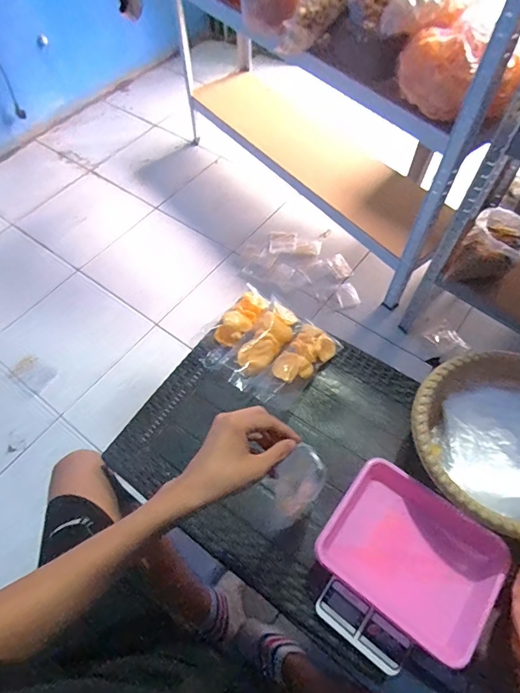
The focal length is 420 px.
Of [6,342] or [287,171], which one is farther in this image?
[287,171]

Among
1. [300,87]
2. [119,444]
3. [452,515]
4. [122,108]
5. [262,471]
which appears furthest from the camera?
[122,108]

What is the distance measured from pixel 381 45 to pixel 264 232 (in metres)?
0.813

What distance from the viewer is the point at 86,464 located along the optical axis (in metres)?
0.735

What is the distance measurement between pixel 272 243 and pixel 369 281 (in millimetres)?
393

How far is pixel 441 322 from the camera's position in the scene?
1.371m

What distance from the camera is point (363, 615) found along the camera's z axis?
23.19 inches

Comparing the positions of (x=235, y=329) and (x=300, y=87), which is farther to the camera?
(x=300, y=87)

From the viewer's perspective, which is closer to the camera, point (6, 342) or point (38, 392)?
point (38, 392)

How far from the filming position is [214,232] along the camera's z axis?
2.043m

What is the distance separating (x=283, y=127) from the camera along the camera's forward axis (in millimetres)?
2001

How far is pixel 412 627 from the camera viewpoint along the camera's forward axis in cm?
57.1

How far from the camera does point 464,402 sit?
2.353 ft

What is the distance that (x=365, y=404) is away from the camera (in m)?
0.786

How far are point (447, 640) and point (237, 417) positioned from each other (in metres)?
0.423

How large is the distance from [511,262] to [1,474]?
1478 millimetres

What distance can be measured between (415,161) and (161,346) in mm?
1153

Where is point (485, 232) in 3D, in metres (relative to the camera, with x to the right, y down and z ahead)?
(0.550, -0.278, 1.025)

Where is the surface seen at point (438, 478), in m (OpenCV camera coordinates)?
(0.246, 0.181, 0.577)

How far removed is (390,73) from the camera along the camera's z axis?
3.359ft

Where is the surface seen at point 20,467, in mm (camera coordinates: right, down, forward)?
(-710, 360, 1243)

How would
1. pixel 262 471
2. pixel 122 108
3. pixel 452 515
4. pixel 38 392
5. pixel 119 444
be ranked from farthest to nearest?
pixel 122 108 > pixel 38 392 > pixel 119 444 > pixel 452 515 > pixel 262 471

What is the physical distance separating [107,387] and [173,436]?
64.4 centimetres
